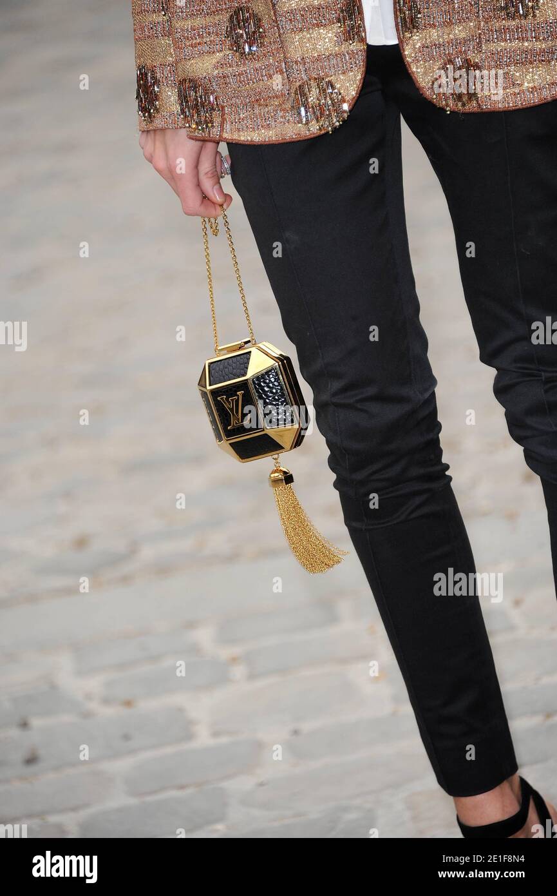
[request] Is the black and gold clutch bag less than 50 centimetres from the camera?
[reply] No
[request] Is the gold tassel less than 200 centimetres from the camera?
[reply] Yes
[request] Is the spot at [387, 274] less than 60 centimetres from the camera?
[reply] No
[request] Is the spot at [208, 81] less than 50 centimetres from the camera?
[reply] No
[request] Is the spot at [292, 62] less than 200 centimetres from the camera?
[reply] Yes
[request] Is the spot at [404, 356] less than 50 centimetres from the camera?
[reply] No
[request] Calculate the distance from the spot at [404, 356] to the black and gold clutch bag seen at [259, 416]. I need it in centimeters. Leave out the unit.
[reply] 16.8
